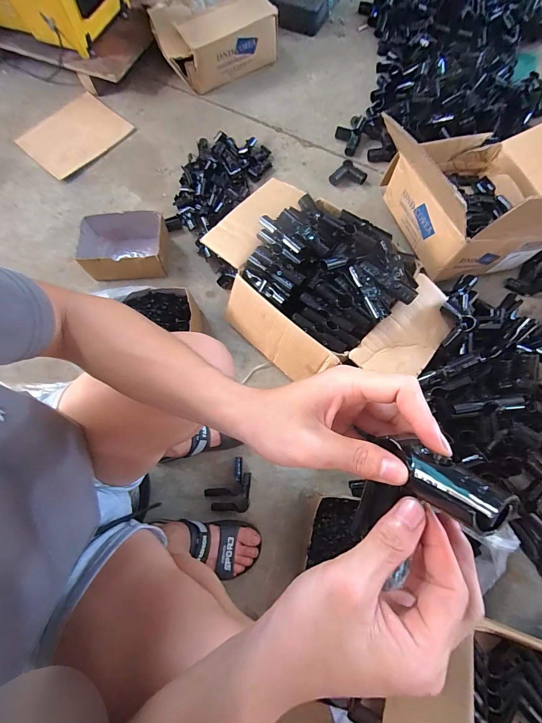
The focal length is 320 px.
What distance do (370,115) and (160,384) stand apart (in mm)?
1171

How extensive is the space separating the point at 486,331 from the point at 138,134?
1212 mm

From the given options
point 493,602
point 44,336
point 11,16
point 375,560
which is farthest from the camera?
point 11,16

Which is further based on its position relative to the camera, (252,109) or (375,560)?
(252,109)

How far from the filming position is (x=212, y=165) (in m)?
0.960

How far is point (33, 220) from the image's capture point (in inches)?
38.43

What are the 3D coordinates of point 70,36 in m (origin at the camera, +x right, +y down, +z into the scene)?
(-0.652, -1.053, 1.055)

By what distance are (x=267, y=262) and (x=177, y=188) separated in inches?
19.35

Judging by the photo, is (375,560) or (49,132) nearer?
(375,560)

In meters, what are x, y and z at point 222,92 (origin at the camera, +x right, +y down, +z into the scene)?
(-0.166, -0.917, 1.108)

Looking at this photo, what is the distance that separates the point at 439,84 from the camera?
2.942 ft

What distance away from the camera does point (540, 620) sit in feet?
2.139

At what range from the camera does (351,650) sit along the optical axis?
0.169 metres

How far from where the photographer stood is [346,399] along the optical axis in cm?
21.9

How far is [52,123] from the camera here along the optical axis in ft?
3.537

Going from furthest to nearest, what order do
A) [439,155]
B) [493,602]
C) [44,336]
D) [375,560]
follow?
1. [439,155]
2. [493,602]
3. [44,336]
4. [375,560]

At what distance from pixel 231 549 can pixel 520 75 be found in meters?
1.648

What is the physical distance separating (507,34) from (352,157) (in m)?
0.712

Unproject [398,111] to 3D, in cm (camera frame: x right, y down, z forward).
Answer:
(37.8, -74.1, 96.3)

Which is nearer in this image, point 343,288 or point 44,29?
point 343,288

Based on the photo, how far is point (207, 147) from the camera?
99.9cm

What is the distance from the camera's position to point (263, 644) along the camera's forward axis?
183mm

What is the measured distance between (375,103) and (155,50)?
0.744 metres
